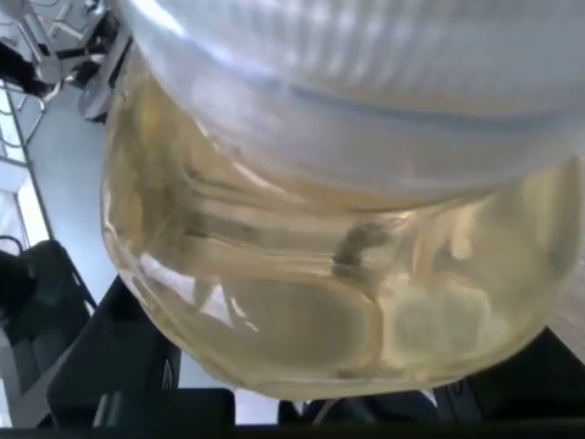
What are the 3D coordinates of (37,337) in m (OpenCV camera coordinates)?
(-0.345, 0.159, 0.507)

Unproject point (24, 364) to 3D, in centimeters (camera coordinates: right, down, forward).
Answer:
(-35.0, 19.0, 49.0)

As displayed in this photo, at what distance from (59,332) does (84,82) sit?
1.924 m

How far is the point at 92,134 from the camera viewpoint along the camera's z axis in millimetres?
2292

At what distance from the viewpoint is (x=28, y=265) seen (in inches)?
21.92

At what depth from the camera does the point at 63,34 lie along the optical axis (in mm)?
2553

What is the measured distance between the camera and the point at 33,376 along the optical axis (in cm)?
48.2

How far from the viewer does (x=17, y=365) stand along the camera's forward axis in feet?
1.603

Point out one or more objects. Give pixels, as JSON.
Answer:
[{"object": "bottle", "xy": [356, 244]}]

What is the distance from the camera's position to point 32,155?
9.233 feet

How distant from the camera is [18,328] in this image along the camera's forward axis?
51.3cm

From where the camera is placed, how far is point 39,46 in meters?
1.769
